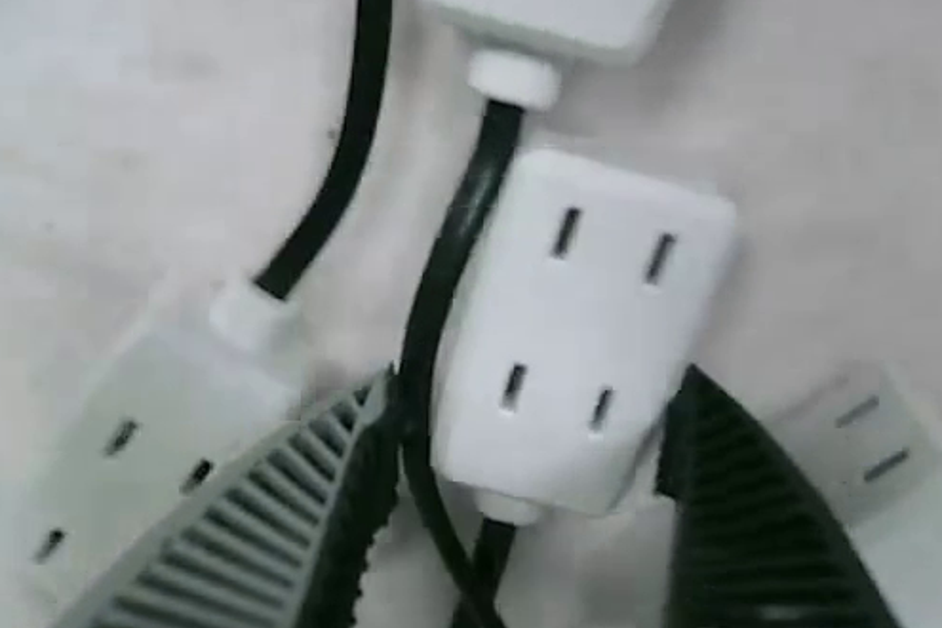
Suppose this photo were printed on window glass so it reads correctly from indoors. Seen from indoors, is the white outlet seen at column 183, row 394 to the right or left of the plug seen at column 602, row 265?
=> left
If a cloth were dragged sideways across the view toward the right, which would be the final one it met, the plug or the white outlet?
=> the plug
